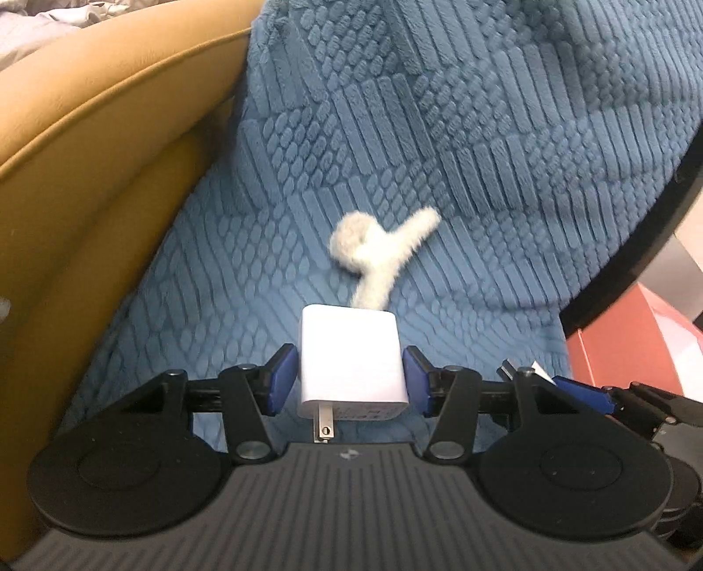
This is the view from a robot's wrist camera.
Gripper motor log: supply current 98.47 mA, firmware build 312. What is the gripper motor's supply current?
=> The gripper motor's supply current is 98.47 mA.
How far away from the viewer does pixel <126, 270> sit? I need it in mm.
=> 152 mm
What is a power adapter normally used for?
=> It is used to supply power from a wall outlet to charge or run electronic devices.
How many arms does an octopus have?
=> Eight arms.
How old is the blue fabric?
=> I can't tell its age from the photo.
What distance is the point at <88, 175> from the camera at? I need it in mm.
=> 89 mm
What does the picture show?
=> A black gripper with blue finger pads holds a white, boxy power adapter above textured blue fabric, where a small fuzzy Y-shaped object lies near a tan padded surface.
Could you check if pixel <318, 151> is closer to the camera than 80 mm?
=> No
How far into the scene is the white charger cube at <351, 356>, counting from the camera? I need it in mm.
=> 136 mm
